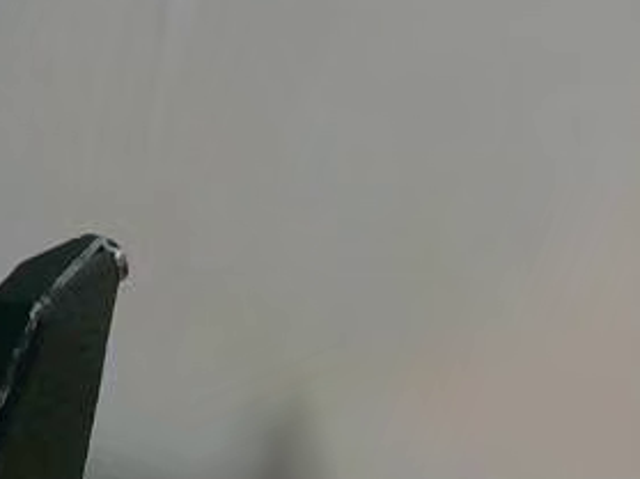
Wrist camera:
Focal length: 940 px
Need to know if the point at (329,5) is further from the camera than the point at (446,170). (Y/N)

Y.

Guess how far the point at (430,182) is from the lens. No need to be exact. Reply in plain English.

The depth of the point at (430,182) is 12 in.

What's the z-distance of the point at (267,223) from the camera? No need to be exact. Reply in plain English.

From the viewpoint of this photo, the point at (267,223) is 12 in away.

